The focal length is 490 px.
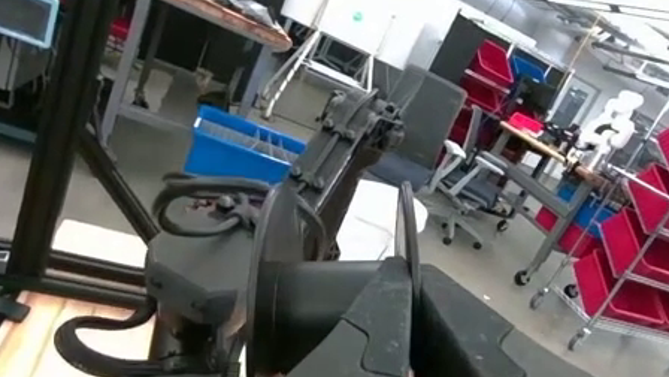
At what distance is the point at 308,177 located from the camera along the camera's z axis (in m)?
0.433

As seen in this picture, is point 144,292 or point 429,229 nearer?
point 144,292

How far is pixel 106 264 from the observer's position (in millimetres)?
715

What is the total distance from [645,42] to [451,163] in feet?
10.643

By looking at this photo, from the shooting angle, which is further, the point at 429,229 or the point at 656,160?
the point at 429,229

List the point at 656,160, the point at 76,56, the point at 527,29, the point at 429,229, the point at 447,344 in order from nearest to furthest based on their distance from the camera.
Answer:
the point at 447,344, the point at 76,56, the point at 656,160, the point at 429,229, the point at 527,29

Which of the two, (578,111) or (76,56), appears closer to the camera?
(76,56)

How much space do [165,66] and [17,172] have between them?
54.96 inches

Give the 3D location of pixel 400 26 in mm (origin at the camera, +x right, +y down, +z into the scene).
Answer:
(688, -1652, 4937)

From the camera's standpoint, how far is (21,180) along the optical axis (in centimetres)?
219.1

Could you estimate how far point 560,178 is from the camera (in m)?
3.692

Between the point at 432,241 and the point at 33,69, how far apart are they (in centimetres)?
272.2

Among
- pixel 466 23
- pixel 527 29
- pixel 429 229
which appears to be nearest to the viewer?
pixel 429 229

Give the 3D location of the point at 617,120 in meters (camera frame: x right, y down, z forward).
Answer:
(1.943, -0.466, 3.190)

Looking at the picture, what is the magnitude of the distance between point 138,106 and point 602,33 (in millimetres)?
5095

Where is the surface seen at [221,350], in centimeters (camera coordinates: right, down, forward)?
(-7.1, 10.3, 30.9)

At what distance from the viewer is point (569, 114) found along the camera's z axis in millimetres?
5040

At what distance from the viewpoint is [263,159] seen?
83.46 inches

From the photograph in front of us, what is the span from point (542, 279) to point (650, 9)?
3.128 m

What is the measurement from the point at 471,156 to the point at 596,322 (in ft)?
4.790

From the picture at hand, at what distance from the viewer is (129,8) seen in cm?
241.9

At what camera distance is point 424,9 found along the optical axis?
4.920 metres

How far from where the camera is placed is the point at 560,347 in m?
2.904
